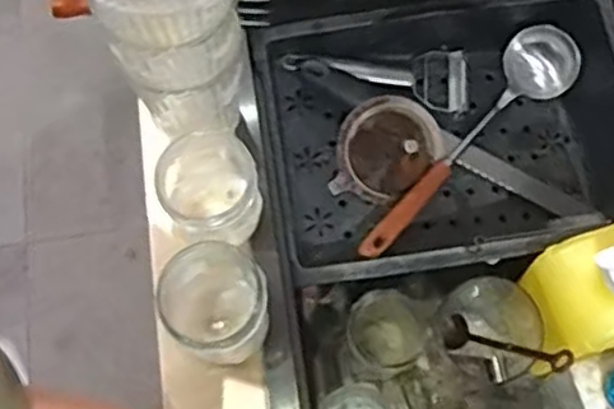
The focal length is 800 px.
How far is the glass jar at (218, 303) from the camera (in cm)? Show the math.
Edges: (213, 241), (213, 365)
Real size: about 8.2 cm
Size in the image = 365 - 241 = 124 px
Depth = focal length * real size / size in the image = 800 * 8.2 / 124 = 52.9 cm
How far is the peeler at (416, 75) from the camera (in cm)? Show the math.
Edges: (284, 68), (468, 62)
Real size: about 17.1 cm
Size in the image = sqrt((468 - 284)^2 + (68 - 62)^2) = 184 px
Depth = focal length * real size / size in the image = 800 * 17.1 / 184 = 74.3 cm
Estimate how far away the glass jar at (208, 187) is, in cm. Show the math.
Edges: (208, 129), (208, 240)
Real size: about 7.6 cm
Size in the image = 240 - 129 = 111 px
Depth = focal length * real size / size in the image = 800 * 7.6 / 111 = 54.8 cm
